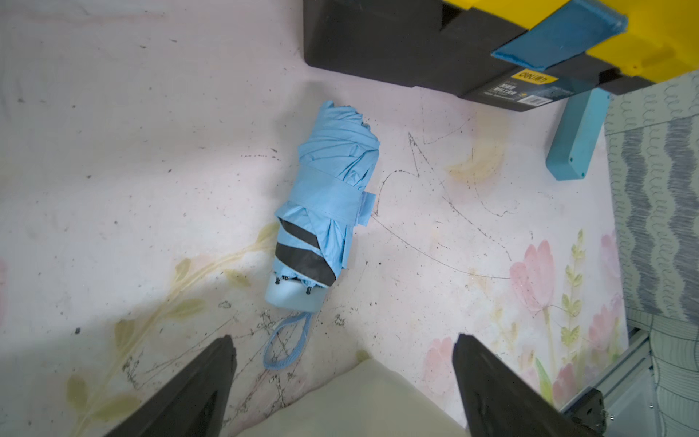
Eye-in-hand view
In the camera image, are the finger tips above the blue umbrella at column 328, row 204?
No.

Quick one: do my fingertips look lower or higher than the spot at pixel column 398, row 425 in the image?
The fingertips are higher in the image.

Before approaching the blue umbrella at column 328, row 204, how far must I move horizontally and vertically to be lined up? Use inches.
The offset is 0.5 in left and 0.2 in up.

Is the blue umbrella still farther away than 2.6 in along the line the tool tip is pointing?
Yes.

